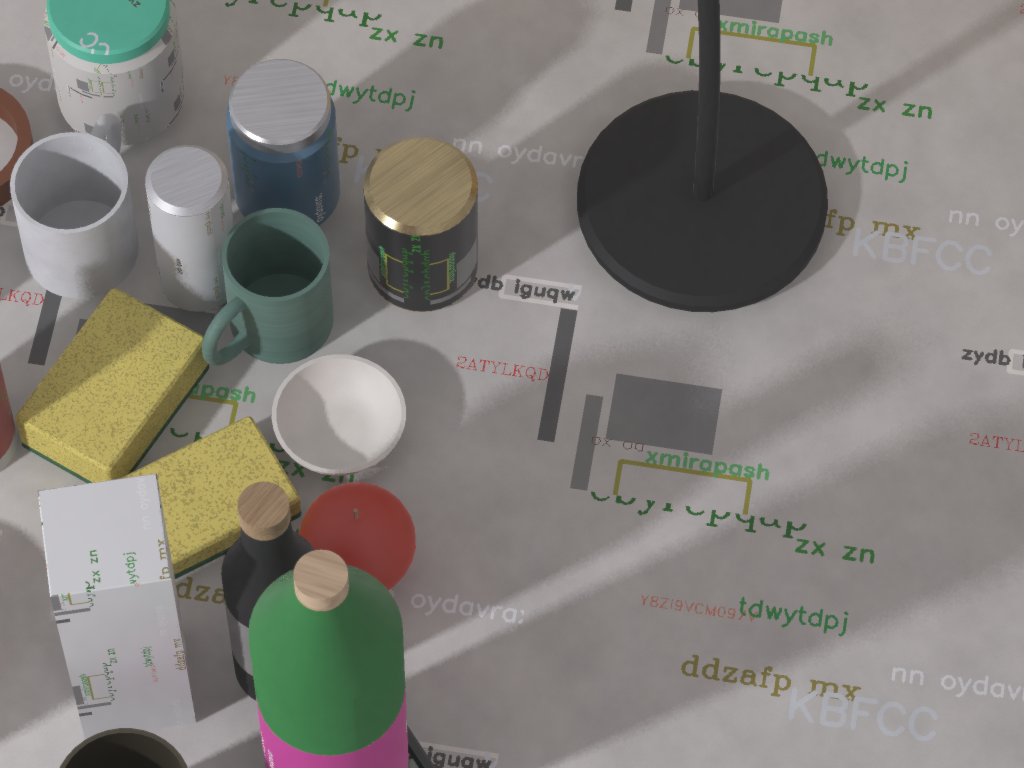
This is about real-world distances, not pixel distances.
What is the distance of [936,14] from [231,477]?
23.92 inches

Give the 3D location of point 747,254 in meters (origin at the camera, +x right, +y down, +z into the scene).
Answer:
(0.157, -0.086, 2.455)

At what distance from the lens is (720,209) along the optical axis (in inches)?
97.28

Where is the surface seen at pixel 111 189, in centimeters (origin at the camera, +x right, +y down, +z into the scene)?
(-26.8, -13.0, 245.9)

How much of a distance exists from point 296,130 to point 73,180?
0.583 ft

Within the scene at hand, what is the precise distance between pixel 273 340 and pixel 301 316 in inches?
1.27

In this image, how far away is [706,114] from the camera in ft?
7.81

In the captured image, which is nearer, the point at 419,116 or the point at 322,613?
the point at 322,613

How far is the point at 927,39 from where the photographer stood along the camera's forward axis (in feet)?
8.39

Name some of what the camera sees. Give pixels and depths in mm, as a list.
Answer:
- bowl [338,414]: 2412 mm
- jar [283,140]: 2374 mm

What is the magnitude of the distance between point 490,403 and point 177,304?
0.721 ft

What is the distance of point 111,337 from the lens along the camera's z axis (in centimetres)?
239.5

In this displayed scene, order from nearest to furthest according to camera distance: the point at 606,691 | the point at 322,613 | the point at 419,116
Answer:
the point at 322,613 → the point at 606,691 → the point at 419,116

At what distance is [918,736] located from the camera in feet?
7.59

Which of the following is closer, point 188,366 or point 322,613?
point 322,613

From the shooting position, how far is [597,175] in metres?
2.48

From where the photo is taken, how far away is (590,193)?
2.48 metres

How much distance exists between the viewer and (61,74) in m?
2.45
